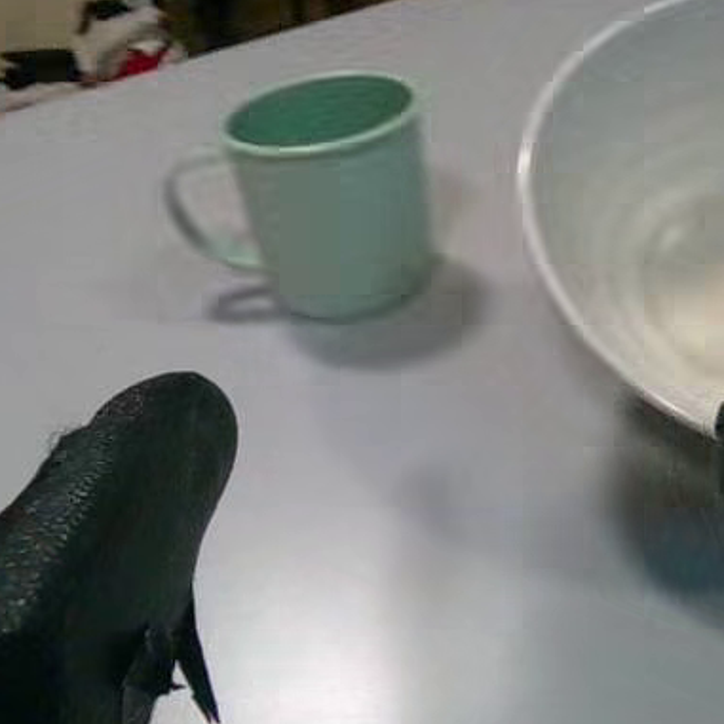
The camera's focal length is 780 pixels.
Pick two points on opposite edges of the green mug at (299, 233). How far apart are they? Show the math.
Real size ~ 10.1 cm
Edges: (285, 84), (307, 316)
Apparent size = sqrt((307 - 285)**2 + (316 - 84)**2) = 233 px
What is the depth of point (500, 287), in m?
0.328
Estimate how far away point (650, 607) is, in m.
0.209
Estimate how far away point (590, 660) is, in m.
0.200
